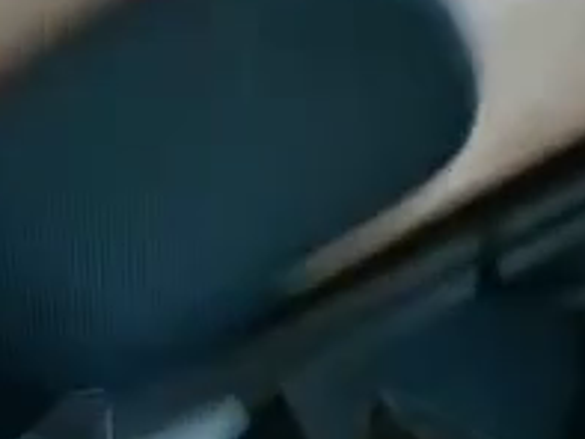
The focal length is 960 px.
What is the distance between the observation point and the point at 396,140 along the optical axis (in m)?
0.226

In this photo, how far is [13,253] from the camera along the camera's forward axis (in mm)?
210

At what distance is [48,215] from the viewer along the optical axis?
208mm

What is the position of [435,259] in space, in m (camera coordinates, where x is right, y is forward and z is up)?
(0.036, 0.268, -0.011)

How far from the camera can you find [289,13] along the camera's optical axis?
204 millimetres

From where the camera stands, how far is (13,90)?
0.202m

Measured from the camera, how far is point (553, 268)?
28.0 centimetres

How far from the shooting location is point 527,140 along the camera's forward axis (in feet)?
0.889

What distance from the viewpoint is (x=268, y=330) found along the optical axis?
0.836 ft

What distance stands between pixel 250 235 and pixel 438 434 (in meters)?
0.136

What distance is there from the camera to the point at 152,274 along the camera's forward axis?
22.4 cm

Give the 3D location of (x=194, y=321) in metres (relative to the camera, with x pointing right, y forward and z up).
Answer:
(-0.025, 0.237, -0.025)

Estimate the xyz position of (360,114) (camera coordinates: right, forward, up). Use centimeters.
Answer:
(1.4, 21.9, 2.3)

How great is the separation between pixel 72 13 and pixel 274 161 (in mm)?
55
